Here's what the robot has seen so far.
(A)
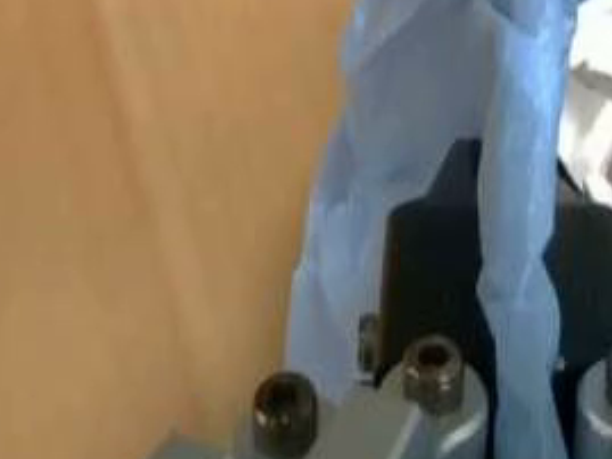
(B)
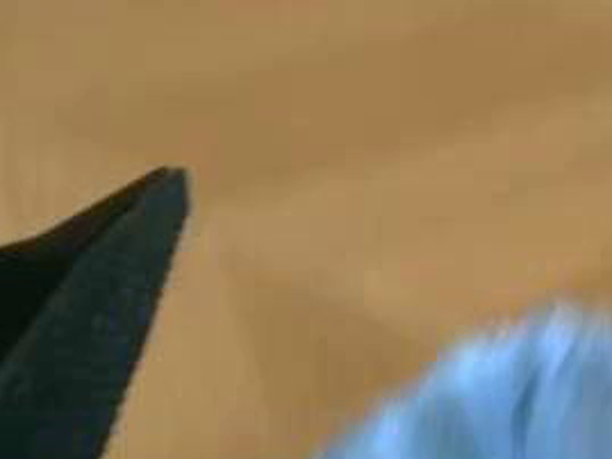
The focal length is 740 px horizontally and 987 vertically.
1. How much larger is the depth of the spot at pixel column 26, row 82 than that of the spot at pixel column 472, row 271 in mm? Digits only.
98
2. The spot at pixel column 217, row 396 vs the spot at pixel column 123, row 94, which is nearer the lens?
spot at pixel column 217, row 396
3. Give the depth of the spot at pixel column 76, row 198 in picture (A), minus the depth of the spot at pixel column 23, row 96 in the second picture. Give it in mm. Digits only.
-243
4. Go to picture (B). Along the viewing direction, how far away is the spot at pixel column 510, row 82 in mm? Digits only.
677
